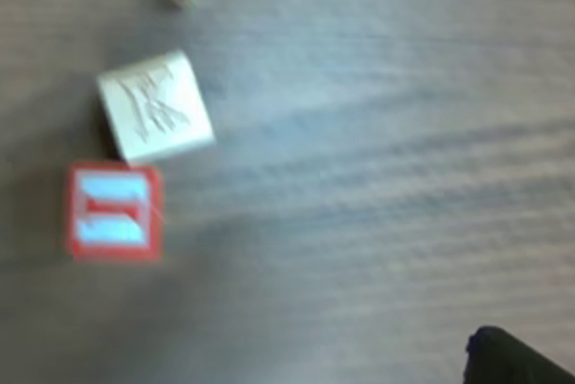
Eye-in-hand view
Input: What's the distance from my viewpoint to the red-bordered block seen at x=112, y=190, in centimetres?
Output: Approximately 20.3cm.
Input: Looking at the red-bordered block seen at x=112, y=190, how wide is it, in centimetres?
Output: Close to 3.0cm.
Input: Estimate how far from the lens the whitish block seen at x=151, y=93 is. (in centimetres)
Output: Maybe 20.5cm.
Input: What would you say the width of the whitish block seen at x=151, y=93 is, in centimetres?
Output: It's about 3.0cm across.
